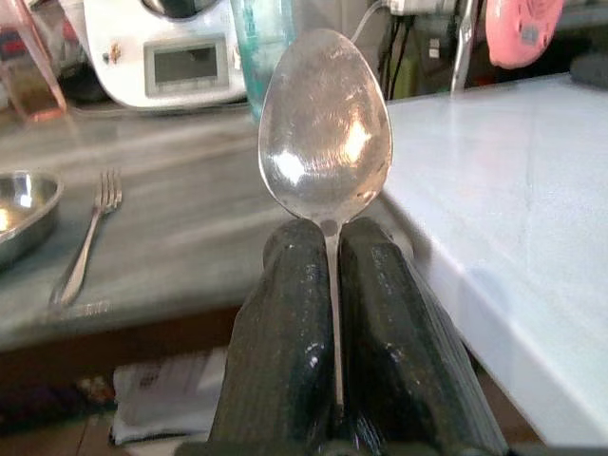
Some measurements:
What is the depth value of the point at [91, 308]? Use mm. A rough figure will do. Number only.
227

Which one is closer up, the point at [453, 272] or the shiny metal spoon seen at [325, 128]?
shiny metal spoon seen at [325, 128]

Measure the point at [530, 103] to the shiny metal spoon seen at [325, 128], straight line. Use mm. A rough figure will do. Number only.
447

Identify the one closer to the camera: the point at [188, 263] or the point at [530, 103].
point at [188, 263]

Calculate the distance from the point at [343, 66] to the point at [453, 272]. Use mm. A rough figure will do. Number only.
153

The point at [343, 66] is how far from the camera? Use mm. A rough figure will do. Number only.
118

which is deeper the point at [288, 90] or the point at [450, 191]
point at [450, 191]

